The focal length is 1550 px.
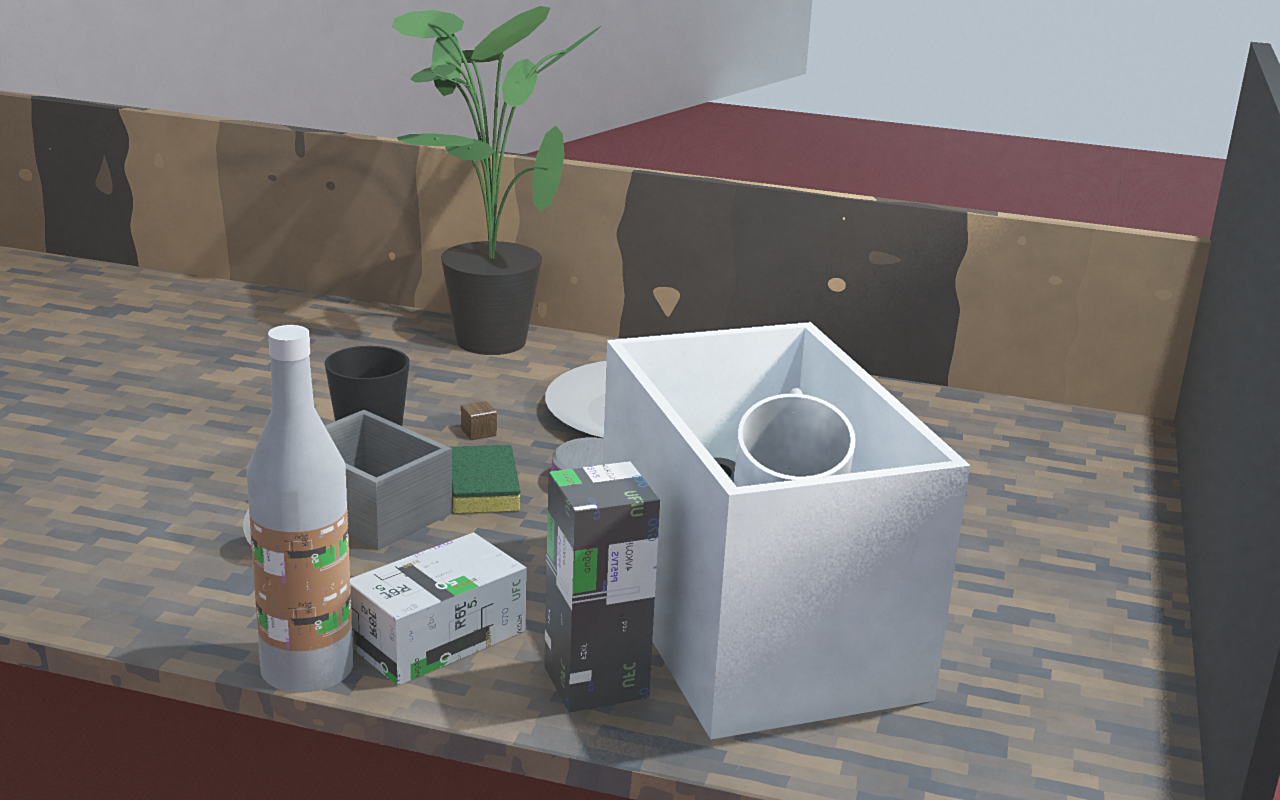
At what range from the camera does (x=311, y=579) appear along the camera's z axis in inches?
48.06

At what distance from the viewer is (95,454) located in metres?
1.62

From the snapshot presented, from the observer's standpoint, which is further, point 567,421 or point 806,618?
point 567,421

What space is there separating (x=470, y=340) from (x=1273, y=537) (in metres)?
1.06

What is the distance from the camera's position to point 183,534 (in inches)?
58.37

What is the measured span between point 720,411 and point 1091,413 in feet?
1.94

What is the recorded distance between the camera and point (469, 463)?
5.212 feet

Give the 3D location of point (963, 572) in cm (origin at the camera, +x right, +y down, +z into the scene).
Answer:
(30.9, 16.5, 148.2)

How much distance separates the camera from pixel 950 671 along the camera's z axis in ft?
4.36

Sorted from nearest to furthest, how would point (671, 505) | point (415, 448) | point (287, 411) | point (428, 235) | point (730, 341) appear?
point (287, 411), point (671, 505), point (730, 341), point (415, 448), point (428, 235)

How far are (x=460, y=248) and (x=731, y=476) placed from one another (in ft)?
2.28

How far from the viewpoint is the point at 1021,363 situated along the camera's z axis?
1.84 meters

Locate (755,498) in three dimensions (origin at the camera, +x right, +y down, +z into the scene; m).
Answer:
(0.085, 0.073, 1.146)

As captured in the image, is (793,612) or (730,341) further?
(730,341)

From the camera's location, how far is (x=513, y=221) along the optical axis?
195.0 centimetres

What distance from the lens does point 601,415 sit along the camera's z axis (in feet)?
5.75

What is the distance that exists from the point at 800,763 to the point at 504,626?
28.8 cm

